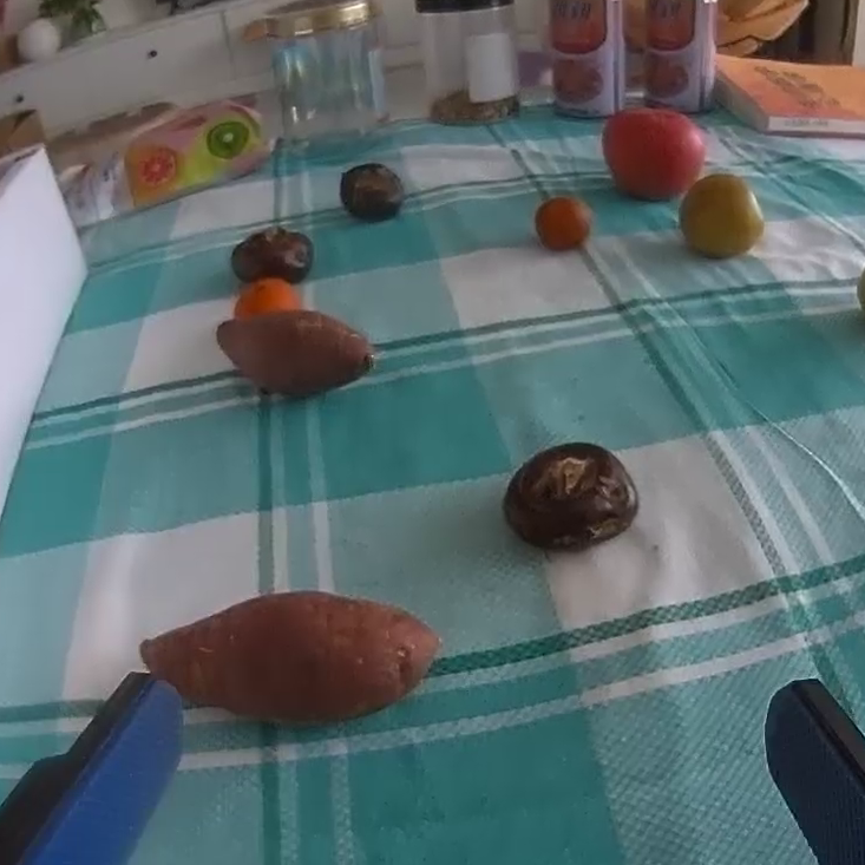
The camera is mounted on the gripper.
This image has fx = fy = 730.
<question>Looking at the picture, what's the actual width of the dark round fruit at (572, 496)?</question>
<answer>roughly 4.6 centimetres</answer>
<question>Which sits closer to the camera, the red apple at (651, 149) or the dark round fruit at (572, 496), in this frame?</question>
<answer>I'd say the dark round fruit.</answer>
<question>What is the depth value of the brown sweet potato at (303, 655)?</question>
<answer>It's 19.6 centimetres away.</answer>
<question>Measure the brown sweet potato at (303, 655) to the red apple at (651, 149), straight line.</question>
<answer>I get 37.4 centimetres.</answer>
